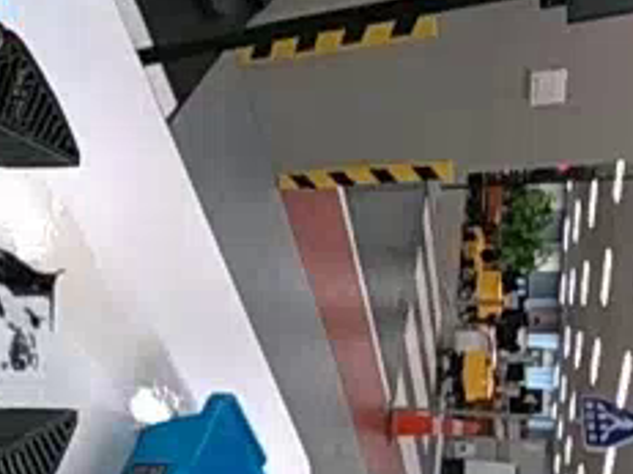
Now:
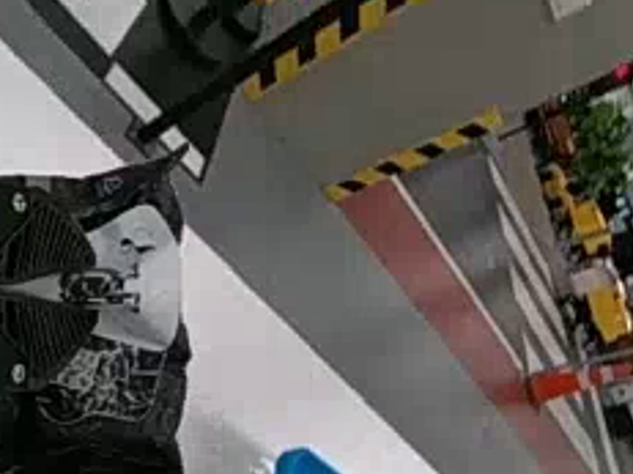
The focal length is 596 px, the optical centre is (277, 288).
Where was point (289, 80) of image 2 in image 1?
[281, 61]
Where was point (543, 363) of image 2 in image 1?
[408, 401]
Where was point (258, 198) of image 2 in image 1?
[214, 161]
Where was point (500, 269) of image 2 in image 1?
[400, 306]
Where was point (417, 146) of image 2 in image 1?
[374, 167]
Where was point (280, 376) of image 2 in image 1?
[218, 330]
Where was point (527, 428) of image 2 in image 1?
[375, 454]
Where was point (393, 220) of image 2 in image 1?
[325, 226]
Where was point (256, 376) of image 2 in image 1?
[200, 323]
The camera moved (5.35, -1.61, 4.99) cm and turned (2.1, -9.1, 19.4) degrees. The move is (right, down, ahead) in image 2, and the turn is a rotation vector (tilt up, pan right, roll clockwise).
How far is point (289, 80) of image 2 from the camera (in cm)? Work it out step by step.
In image 1: (281, 61)
Lens distortion: small
With the camera's turn undone = (281, 61) rotated by (-2.1, 9.1, -19.4) degrees = (302, 80)
Shift in x = 302 - 289 = 13 px
Pixels from centre = 302 - 277 = 25 px
Depth = (focal length × move right - pixels from centre × move ahead) / shift = (596 × 5.35 - 25 × 4.99) / 13 = (3188.6 - 124.75) / 13 = 3063.85 / 13 = 235.7 cm
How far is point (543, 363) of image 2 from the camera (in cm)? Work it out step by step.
In image 1: (408, 401)
Lens distortion: small
With the camera's turn undone = (408, 401) rotated by (-2.1, 9.1, -19.4) degrees = (548, 361)
Shift in x = 548 - 543 = 5 px, too small to triangulate
Estimated depth ≈ 572.6 cm
